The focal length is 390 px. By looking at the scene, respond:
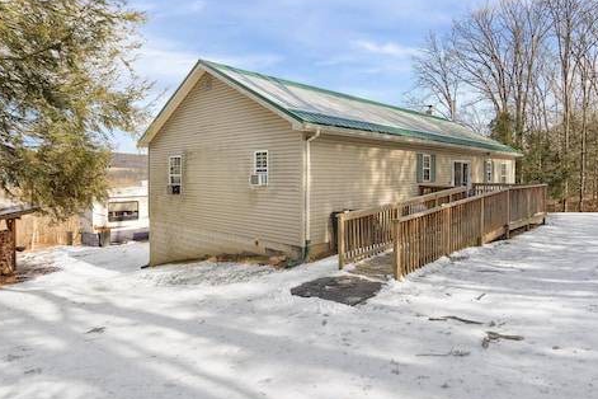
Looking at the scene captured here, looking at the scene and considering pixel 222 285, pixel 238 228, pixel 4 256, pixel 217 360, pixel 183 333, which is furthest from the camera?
pixel 4 256

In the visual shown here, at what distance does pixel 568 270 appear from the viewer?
7202 mm

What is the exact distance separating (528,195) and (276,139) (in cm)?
901

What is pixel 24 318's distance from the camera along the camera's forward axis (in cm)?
737

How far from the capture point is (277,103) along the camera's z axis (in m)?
9.64

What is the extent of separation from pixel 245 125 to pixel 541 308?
867cm

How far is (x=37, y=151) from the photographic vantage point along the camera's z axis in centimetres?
972

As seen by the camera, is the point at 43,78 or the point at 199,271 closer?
the point at 43,78

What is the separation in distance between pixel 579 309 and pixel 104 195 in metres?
12.5

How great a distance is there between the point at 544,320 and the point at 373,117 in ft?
29.8

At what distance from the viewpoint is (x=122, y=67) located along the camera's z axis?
1025cm

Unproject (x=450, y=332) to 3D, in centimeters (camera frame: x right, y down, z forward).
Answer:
(186, 161, 467)

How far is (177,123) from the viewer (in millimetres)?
14132

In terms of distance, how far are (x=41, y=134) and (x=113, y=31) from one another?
11.7 ft

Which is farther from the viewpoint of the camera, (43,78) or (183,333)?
(43,78)

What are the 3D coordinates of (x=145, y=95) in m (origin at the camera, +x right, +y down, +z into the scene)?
(-4.16, -2.85, 10.73)

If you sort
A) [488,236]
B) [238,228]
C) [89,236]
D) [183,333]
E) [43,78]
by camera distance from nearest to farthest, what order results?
[183,333] < [43,78] < [488,236] < [238,228] < [89,236]

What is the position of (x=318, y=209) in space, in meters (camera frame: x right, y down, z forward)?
(0.53, 0.23, 10.11)

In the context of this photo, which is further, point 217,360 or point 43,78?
point 43,78

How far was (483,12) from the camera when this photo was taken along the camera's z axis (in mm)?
29059

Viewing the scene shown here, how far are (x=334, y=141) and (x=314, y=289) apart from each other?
16.0 ft

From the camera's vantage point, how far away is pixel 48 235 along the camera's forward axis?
29.0 metres

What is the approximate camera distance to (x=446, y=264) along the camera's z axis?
7.83m
